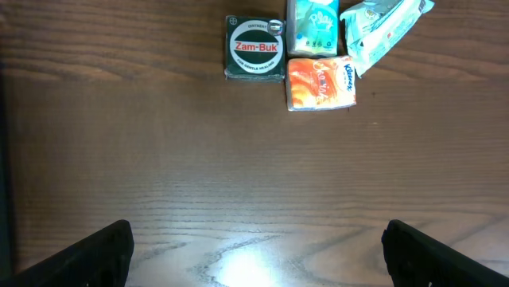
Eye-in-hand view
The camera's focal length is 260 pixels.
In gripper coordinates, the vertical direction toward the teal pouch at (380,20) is up.
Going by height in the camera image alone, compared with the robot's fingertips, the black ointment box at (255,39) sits higher.
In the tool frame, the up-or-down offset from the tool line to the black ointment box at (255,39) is 2.0 in up.
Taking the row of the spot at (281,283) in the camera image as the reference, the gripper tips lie above it.
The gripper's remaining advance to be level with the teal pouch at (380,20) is 8.9 in.
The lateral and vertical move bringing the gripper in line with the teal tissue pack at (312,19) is 2.3 in right and 2.8 in up.
